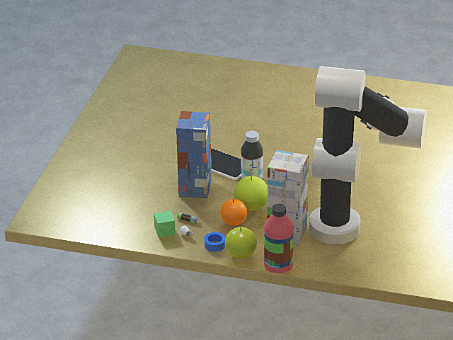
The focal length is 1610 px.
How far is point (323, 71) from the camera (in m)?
3.40
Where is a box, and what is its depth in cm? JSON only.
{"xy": [289, 188], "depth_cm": 348.6}
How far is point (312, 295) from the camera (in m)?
4.42
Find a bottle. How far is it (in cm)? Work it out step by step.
Location: (252, 156)
Opposite edges: (252, 131), (252, 176)
Size in pixels = 176 - 131 = 45 px
True size ≈ 10.7 cm
Depth = focal length × true size / size in pixels = 1610 × 10.7 / 45 = 382.8 cm
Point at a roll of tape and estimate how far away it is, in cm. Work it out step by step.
Location: (214, 246)
Opposite edges: (204, 242), (224, 242)
Size in pixels = 224 - 204 = 20 px
True size ≈ 4.4 cm
Depth = focal length × true size / size in pixels = 1610 × 4.4 / 20 = 354.2 cm
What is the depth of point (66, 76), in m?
5.39
